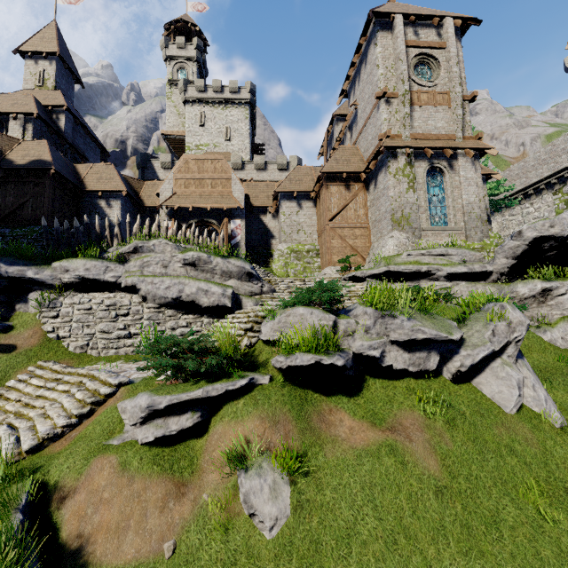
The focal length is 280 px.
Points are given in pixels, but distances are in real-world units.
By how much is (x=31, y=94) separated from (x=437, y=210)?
32.6 m

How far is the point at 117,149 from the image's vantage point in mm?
78312

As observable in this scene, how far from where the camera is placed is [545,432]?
6.85 meters

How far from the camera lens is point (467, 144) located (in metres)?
17.4

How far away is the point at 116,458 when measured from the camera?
576 cm

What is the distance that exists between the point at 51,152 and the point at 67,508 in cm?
2292

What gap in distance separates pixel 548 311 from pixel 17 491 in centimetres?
1685

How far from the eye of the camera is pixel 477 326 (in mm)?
8180

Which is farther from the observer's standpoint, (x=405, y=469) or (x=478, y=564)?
(x=405, y=469)

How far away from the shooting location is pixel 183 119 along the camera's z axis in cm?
4638

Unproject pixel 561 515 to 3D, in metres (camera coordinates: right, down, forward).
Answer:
(5.04, 4.20, 5.16)

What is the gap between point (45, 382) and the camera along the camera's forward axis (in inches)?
375

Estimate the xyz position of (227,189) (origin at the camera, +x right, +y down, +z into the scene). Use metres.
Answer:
(-4.40, -7.37, 22.16)

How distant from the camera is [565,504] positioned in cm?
556

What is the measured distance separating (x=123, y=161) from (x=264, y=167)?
2470 inches

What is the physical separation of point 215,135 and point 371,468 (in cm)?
4802

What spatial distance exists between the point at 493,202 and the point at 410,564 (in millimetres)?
26669

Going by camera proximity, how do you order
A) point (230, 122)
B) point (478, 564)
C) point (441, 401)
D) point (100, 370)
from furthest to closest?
point (230, 122) → point (100, 370) → point (441, 401) → point (478, 564)

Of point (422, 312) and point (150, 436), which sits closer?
point (150, 436)

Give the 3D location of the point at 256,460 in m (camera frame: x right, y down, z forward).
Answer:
(-0.55, 3.58, 5.77)

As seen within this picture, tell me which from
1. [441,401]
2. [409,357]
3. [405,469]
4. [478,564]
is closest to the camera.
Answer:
[478,564]

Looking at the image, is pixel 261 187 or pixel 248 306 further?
pixel 261 187

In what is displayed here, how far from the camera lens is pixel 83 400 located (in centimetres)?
741
